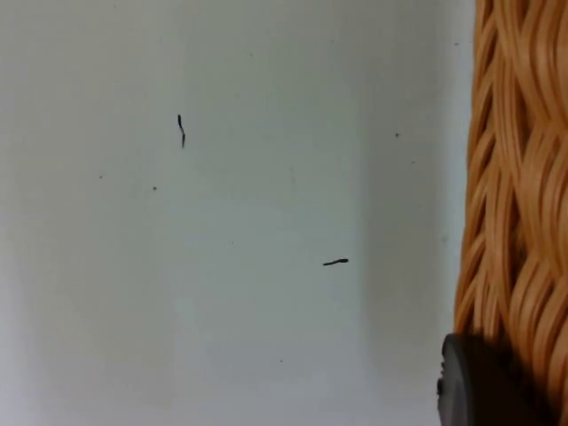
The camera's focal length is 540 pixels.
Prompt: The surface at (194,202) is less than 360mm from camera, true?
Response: Yes

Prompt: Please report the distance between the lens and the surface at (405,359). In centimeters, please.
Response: Looks like 29.7cm.

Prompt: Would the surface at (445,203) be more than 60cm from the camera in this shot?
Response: No

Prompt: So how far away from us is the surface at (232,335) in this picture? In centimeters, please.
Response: I'd say 25.7cm.

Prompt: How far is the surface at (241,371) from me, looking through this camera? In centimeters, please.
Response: Approximately 26.3cm.

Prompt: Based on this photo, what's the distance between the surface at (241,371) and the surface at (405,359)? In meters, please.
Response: It comes to 0.093m.

